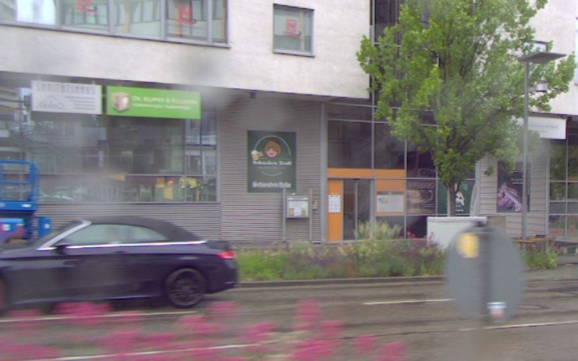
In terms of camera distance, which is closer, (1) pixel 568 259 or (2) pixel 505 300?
(2) pixel 505 300

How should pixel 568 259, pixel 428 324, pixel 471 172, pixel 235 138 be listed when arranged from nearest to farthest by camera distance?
pixel 428 324, pixel 568 259, pixel 235 138, pixel 471 172

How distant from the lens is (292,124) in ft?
87.1

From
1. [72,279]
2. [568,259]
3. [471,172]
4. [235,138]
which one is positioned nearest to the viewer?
[72,279]

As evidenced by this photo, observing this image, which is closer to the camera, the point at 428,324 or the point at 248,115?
the point at 428,324

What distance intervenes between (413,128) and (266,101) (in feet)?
18.8

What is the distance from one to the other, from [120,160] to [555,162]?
83.6 ft

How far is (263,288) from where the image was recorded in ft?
41.8

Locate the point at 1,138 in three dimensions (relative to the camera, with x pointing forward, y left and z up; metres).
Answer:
(22.94, 9.25, 1.27)

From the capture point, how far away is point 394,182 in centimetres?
2820

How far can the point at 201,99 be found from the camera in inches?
993

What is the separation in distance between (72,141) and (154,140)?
2.72m

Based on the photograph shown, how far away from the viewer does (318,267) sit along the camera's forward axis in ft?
49.3

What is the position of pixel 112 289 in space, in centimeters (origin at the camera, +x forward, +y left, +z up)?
(1044, 266, -159)

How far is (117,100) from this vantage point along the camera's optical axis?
2260cm

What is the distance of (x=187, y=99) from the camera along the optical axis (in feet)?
76.9

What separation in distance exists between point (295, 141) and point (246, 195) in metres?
2.86

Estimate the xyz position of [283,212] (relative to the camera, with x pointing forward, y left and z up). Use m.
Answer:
(26.38, 0.16, -1.21)

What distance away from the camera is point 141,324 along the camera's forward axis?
336 inches

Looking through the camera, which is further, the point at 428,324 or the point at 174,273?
the point at 174,273

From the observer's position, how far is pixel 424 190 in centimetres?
2878

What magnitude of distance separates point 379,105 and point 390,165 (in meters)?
3.90

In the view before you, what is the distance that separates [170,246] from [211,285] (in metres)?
0.92
